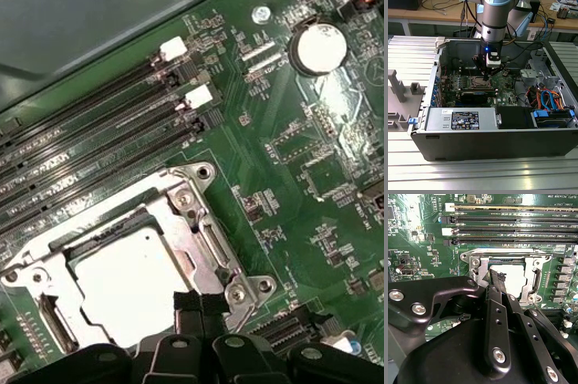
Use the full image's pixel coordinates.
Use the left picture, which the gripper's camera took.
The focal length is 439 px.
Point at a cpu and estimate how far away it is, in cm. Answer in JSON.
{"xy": [124, 282], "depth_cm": 18.1}
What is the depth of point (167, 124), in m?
0.182
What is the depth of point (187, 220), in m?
0.181
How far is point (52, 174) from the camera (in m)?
0.184
